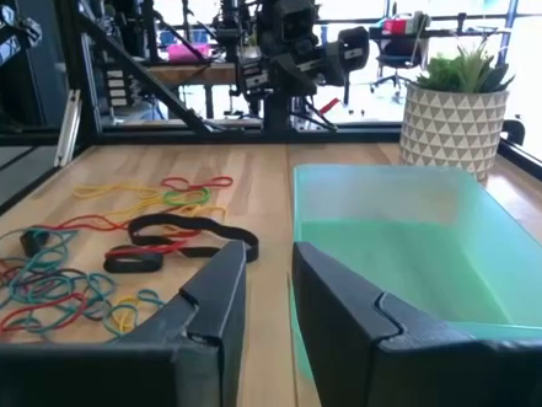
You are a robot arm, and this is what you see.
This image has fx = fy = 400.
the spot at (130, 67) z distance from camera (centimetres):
70.1
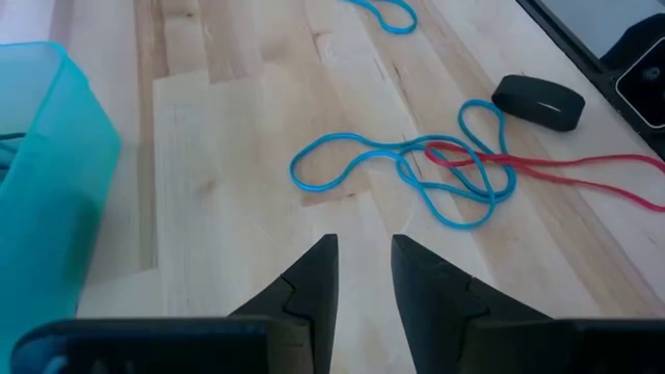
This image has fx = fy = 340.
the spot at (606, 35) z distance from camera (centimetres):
26.7
